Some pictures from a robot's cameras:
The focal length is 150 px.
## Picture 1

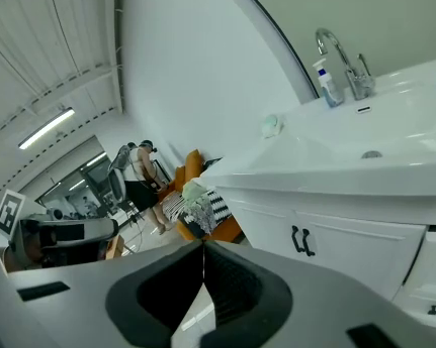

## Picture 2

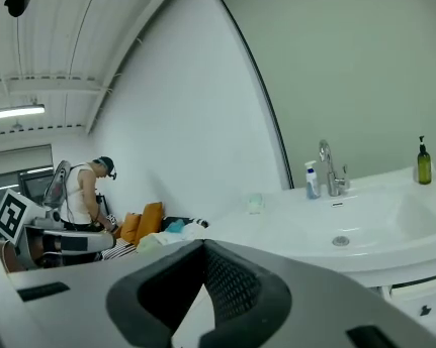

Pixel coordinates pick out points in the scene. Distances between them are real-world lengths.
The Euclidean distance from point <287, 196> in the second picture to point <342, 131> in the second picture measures 19.3 inches.
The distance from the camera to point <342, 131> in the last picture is 28.3 inches.
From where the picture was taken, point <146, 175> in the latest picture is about 64.8 inches away.
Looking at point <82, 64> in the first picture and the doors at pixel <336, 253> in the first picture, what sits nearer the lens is the doors at pixel <336, 253> in the first picture.
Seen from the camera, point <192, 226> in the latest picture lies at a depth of 46.4 inches.
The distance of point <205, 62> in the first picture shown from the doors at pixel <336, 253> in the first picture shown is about 44.6 inches.
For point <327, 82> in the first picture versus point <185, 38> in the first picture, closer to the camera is point <327, 82> in the first picture.
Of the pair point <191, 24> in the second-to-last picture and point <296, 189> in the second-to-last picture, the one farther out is point <191, 24> in the second-to-last picture.
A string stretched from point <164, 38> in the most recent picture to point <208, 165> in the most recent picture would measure 51.3 inches.
